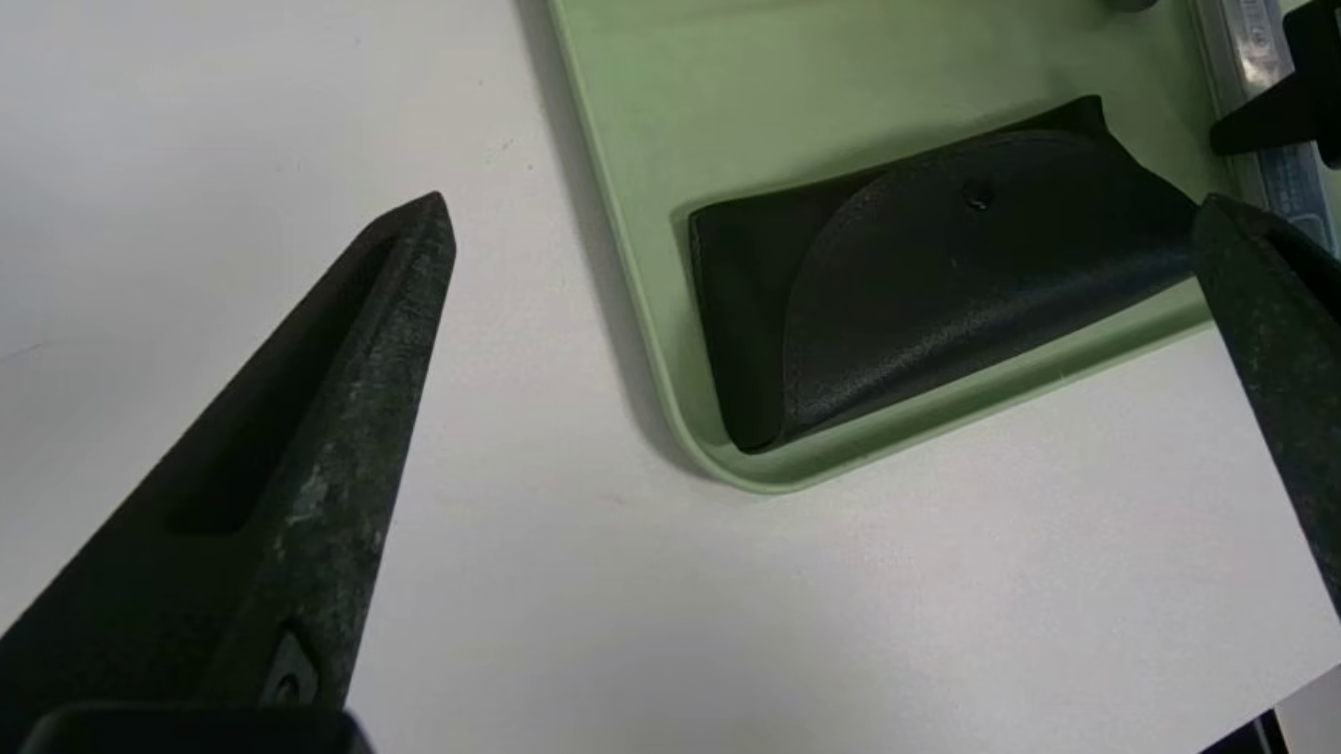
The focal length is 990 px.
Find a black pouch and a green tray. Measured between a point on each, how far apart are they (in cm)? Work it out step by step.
Black pouch: pixel (888, 275), depth ≈ 27.9 cm
Green tray: pixel (785, 48), depth ≈ 31.7 cm
Offset in the image plane ≈ 7.7 cm
Depth offset = 31.7 - 27.9 = 3.8 cm
Total distance = √(offset in the image plane² + depth offset²) = √(7.7² + 3.8²) = 8.6 cm
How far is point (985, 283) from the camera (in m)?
0.287
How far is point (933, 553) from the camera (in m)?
0.316
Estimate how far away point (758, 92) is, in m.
0.312
